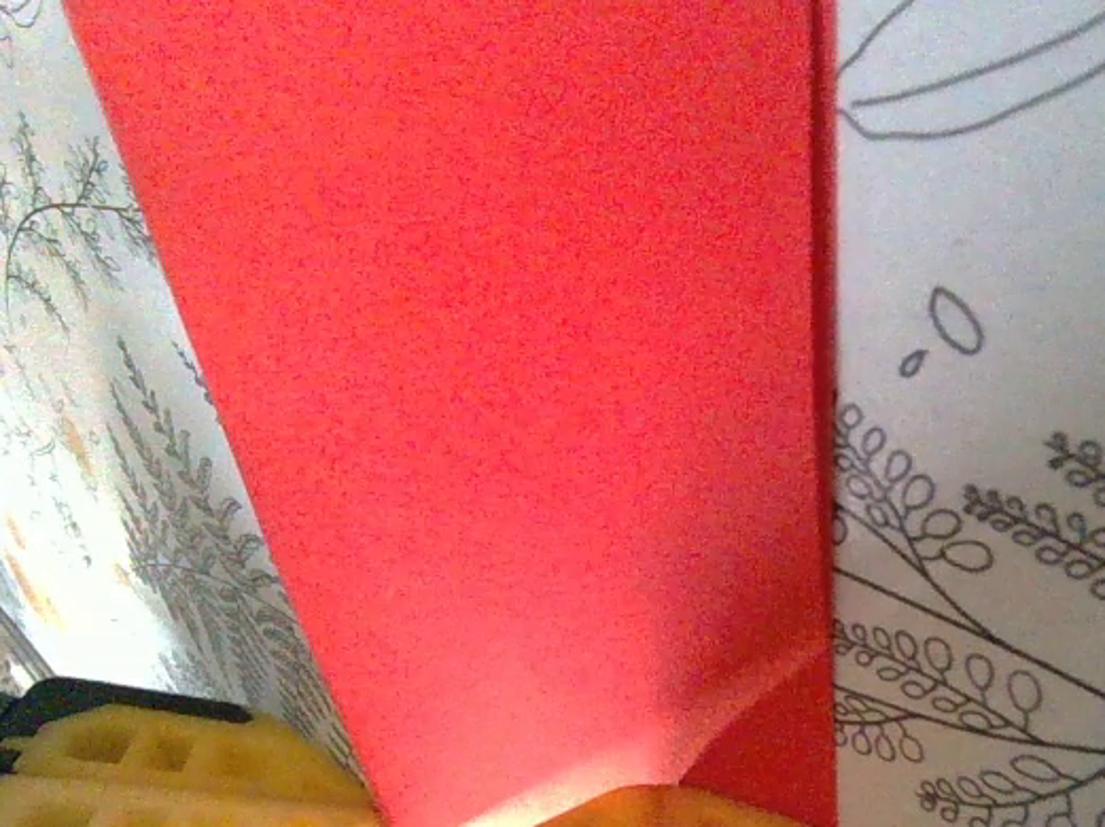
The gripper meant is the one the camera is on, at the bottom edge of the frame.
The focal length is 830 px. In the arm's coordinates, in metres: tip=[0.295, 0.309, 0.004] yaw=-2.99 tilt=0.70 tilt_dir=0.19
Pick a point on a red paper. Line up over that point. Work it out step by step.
Red paper: pixel (490, 249)
Spot straight below the gripper: (671, 822)
Error right in the image ≈ -0.020 m
Error up in the image ≈ 0.061 m
Image right, in the arm's axes = (cos(yaw), sin(yaw)) = (cos(-2.99), sin(-2.99)) = (-0.989, -0.151)
Image up, in the arm's axes = (-sin(yaw), cos(yaw)) = (0.151, -0.989)
Move = error right * image right + error up * image up = -0.020 * (-0.989, -0.151) + 0.061 * (0.151, -0.989) = (0.029, -0.057) m
Goal = tip + move = (0.295, 0.309) + (0.029, -0.057) = (0.324, 0.252) m
Length of the move = sqrt(0.029^2 + (-0.057)^2) = 0.064 m
Lined up to begin with (within 0.02 m)? 0.064 >= 0.02, so no
